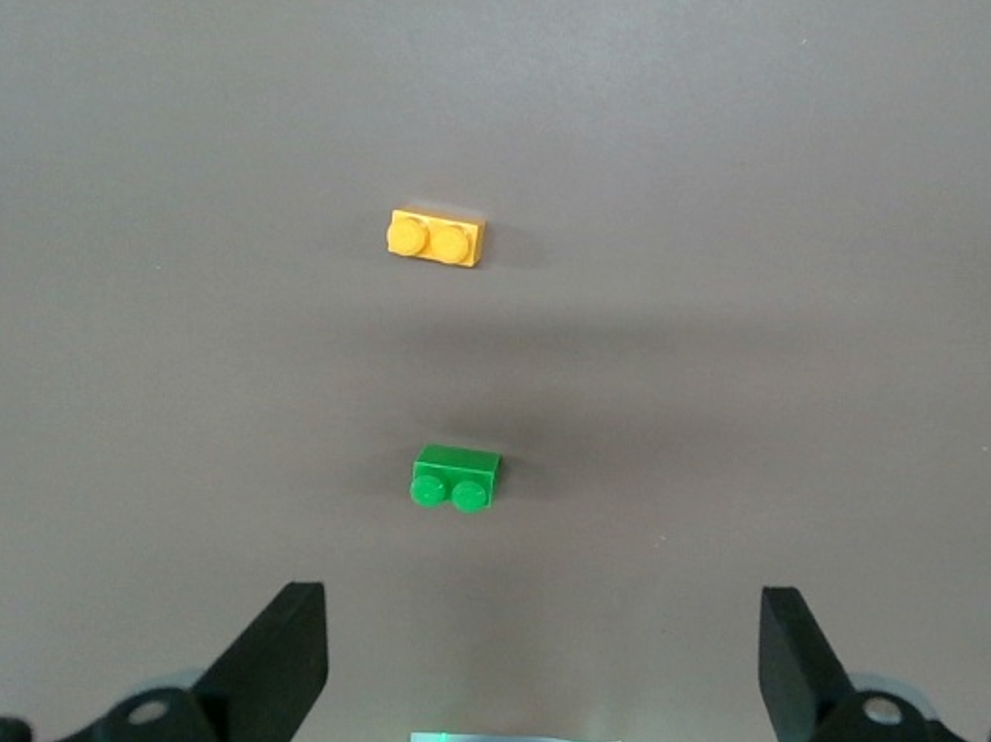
[request] If this image were rotated 180 degrees, which side of the yellow block near <425, 235> would the gripper be on, left or right?
[reply] left
[request] After a quarter turn clockwise of the image, which of the yellow block near <425, 235> or the green two-stud brick near <459, 476> lies closer to the left edge?
[reply] the green two-stud brick
